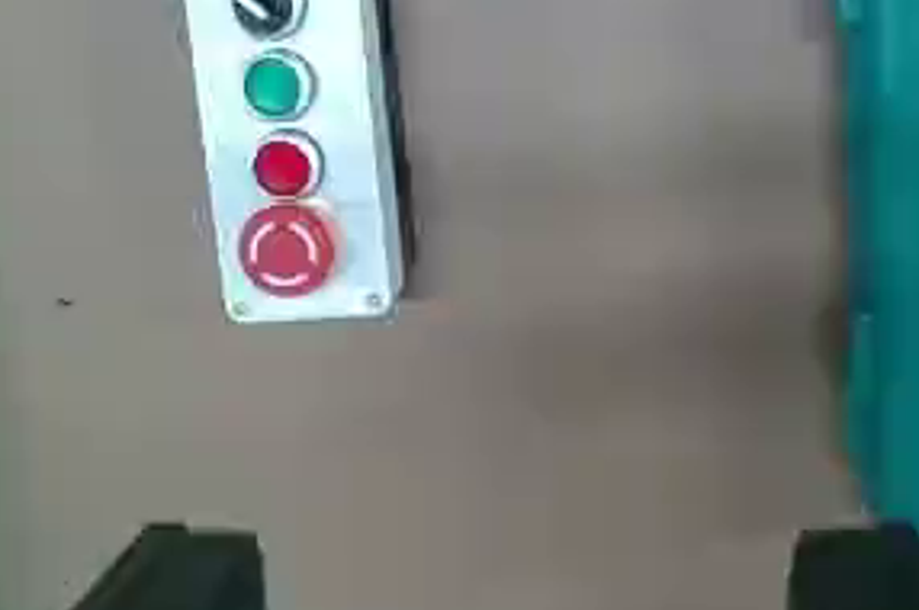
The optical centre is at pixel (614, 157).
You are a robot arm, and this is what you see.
Question: The camera defines the axes x right, y forward, z up. What's the position of the red emergency stop button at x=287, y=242 relative to it in inches?
Answer: (-5.2, 19.9, -1.4)

